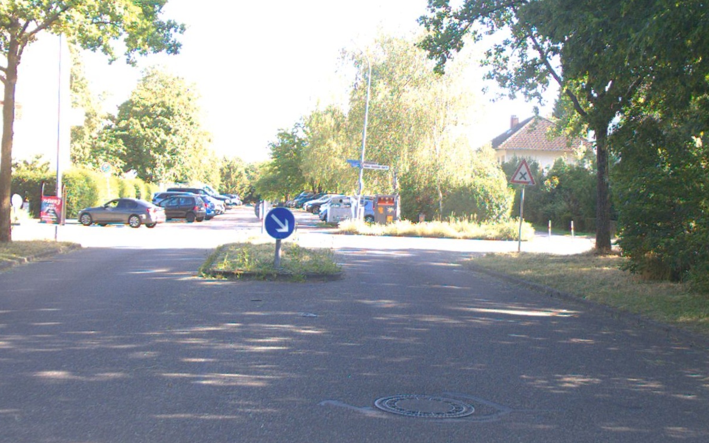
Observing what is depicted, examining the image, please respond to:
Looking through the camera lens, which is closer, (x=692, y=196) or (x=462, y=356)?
(x=462, y=356)

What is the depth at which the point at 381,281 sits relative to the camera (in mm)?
18327

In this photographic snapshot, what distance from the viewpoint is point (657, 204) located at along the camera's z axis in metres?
17.4

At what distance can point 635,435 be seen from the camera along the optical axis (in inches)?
260

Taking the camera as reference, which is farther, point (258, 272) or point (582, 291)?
point (258, 272)

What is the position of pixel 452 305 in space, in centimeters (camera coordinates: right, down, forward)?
(149, 120, 1448)

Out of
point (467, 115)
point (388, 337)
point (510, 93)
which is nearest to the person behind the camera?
point (388, 337)

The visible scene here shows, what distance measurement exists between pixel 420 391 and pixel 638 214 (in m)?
10.9

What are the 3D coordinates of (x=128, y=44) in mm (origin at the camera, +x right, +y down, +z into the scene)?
(-6655, -4972, 28183)

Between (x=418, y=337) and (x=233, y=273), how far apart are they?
759cm

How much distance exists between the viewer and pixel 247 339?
34.2 feet

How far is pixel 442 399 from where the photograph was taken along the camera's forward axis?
25.1ft

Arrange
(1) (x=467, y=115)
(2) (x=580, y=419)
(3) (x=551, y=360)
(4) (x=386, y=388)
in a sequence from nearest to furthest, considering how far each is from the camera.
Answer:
(2) (x=580, y=419), (4) (x=386, y=388), (3) (x=551, y=360), (1) (x=467, y=115)

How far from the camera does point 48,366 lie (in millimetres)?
8730

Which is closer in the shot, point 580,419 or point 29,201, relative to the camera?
point 580,419

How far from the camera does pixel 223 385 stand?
7.91 m

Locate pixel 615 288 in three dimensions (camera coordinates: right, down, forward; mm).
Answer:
(4554, 1111, 16701)

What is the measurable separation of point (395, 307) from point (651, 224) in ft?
21.1

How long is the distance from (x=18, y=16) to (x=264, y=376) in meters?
19.2

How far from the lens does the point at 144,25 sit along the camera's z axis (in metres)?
23.2

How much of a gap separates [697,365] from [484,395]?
10.3 feet

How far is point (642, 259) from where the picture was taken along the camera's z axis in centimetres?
1848

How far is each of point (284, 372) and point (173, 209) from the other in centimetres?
4129
